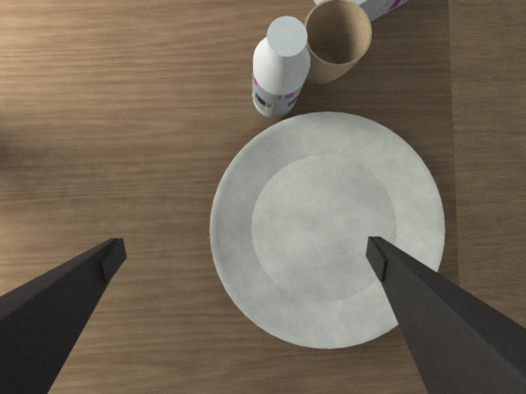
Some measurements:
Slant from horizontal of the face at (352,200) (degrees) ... 0
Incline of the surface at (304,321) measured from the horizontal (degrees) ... 24
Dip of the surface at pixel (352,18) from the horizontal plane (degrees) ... 86
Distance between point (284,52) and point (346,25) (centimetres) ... 13.2
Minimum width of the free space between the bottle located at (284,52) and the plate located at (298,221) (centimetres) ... 0.9
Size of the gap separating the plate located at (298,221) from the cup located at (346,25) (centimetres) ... 3.2
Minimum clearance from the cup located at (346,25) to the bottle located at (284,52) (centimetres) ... 0.7
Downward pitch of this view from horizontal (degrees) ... 88
